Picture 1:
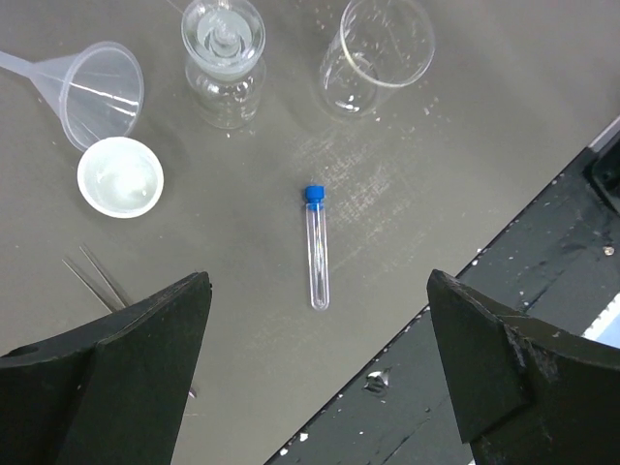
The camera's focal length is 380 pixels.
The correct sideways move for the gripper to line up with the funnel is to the left.
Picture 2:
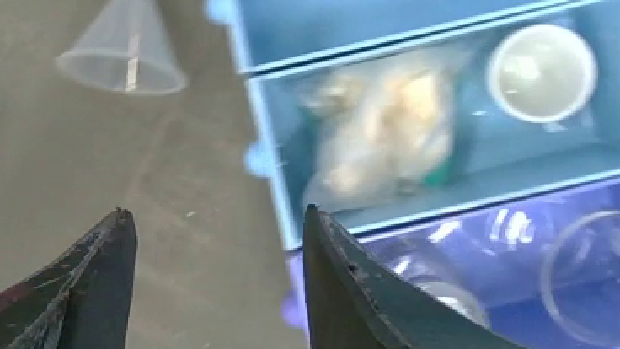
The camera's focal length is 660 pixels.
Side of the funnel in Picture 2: left.
